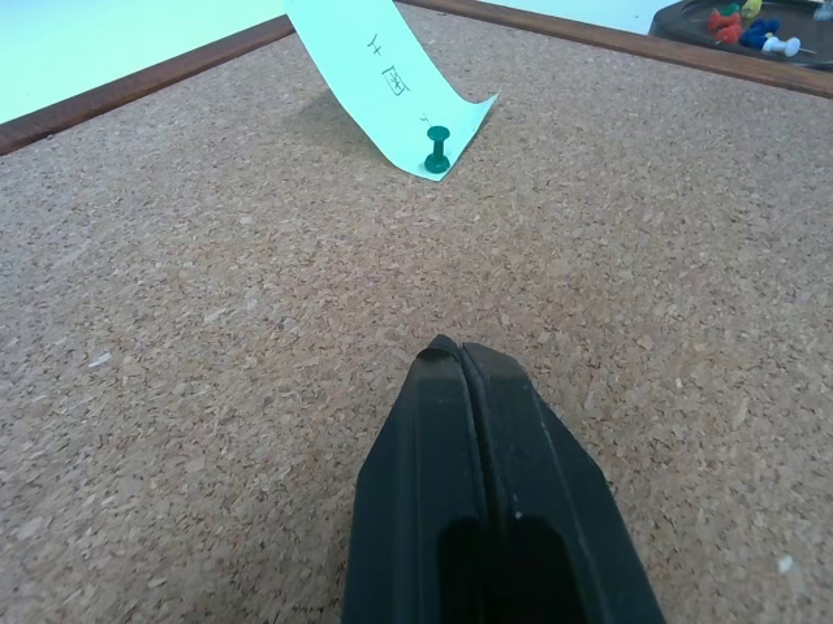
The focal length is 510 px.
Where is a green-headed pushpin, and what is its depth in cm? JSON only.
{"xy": [437, 163], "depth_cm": 15.9}
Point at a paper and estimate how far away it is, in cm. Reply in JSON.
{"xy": [378, 70], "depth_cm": 17.1}
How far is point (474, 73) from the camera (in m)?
0.208
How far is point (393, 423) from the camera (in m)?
0.080
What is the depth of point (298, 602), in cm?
8.0
